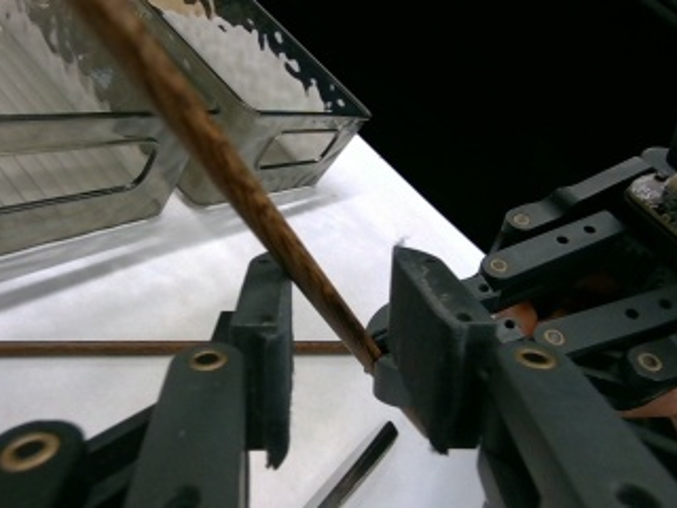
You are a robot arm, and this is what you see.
- What's the camera's distance to the spot at pixel (45, 267)? In mm, please. Number only.
= 196
- Looking at this photo, is the spot at pixel (278, 85) farther from the camera than the spot at pixel (339, 341)? Reply YES or NO.
= YES
- dist the spot at pixel (356, 305) to the spot at pixel (45, 267)? In mm, please. Number only.
= 191
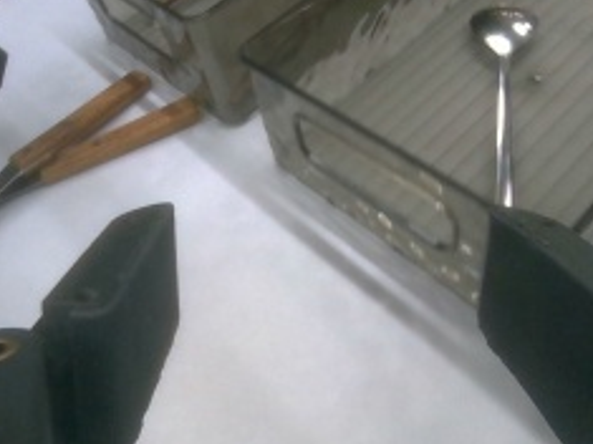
- What's the camera's distance to the spot at pixel (246, 233)? In mm, please. Number only.
= 276
- Looking at this photo, is the spot at pixel (329, 301) farther from the camera than the spot at pixel (374, 112)? Reply YES or NO.
= NO
- dist the spot at pixel (329, 301) to the spot at pixel (516, 402)? In mm, please. Number only.
= 85
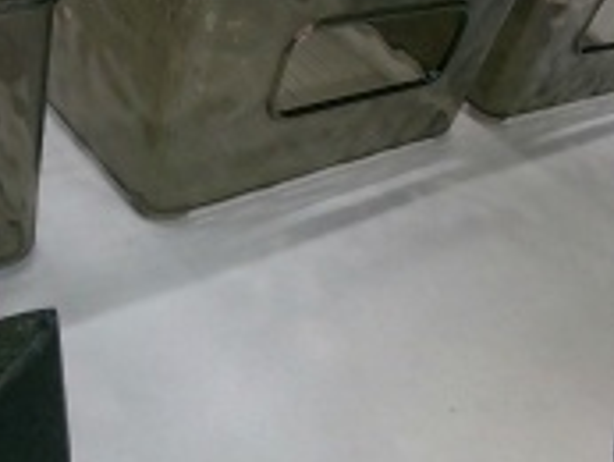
- What's the camera's distance to the spot at pixel (406, 314)? In mm, please. Number only.
= 236
- Looking at this photo, is the spot at pixel (86, 222) farther from the camera than the spot at pixel (303, 87)? Reply YES or NO.
= NO
- dist the spot at pixel (97, 332) to the spot at pixel (346, 438)? In mm, please. Number only.
= 70
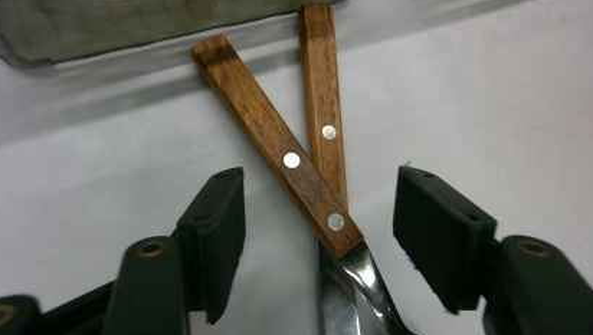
- What's the camera's distance to the spot at pixel (279, 43)? In mm, please. Number only.
= 144
- Looking at this photo, is the spot at pixel (426, 85) farther from the camera than the spot at pixel (205, 194)? Reply YES or NO.
= YES
- dist the spot at pixel (426, 85) to the spot at pixel (405, 248)? In mm, please. Number only.
= 99
